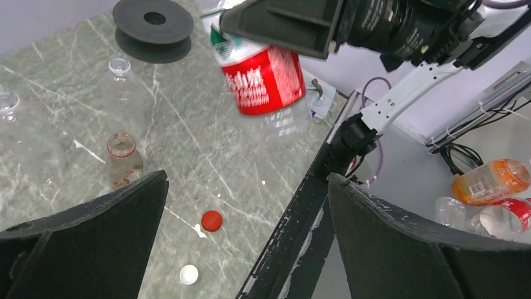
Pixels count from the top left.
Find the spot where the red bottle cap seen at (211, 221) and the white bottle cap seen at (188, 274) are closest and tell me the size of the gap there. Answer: 0.069 m
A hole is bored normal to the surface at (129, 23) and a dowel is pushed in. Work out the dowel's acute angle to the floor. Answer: 89 deg
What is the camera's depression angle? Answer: 52 deg
